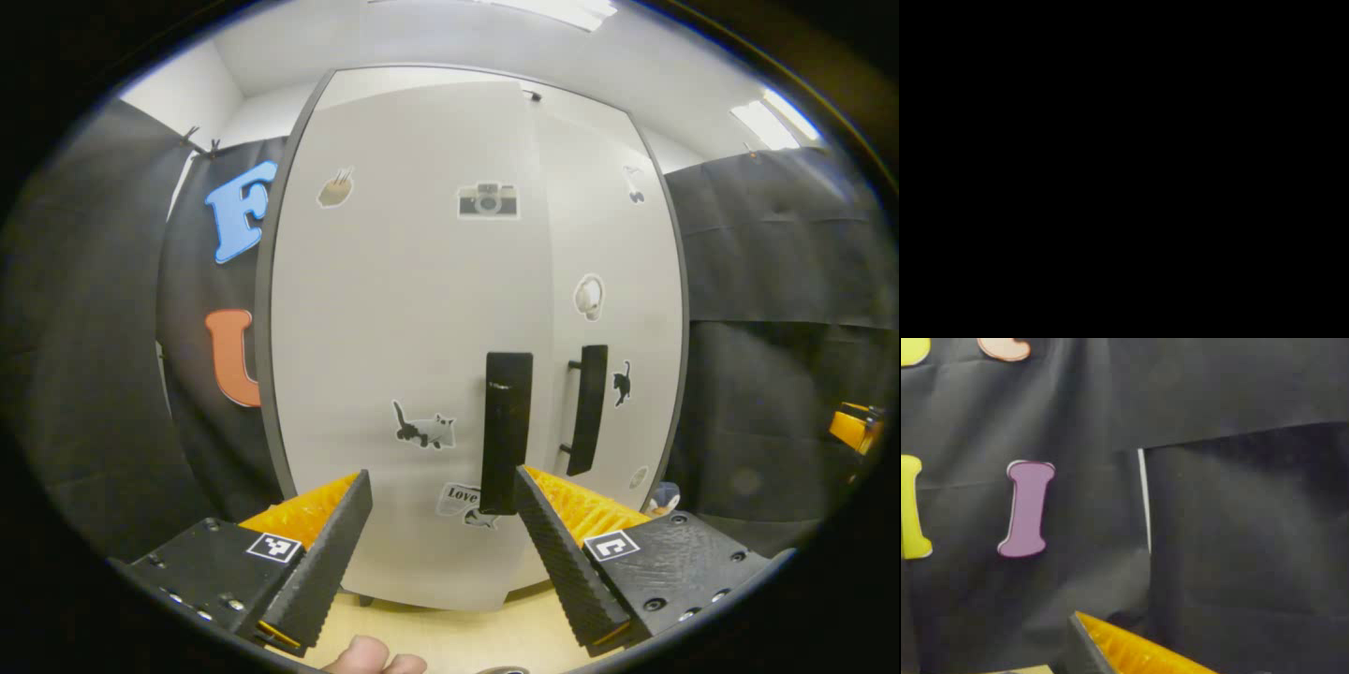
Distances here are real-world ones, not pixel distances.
Input: How far apart, point to point, are pixel [1153, 422] and pixel [1229, 480]?
Output: 28.8 centimetres
Input: At what distance from the camera does pixel [1153, 422] appear?
Output: 96.2 centimetres
Input: How far away from the viewer does pixel [1159, 672] sit?
Output: 11.4 centimetres
Input: Give the depth of pixel [1243, 418] relative to the camera.
Output: 74.1 centimetres
Input: camera to pixel [1008, 603] distance pls
Output: 102.1 centimetres
Input: How far is pixel [1107, 342] from me, looking through this camera?
Output: 105.8 centimetres
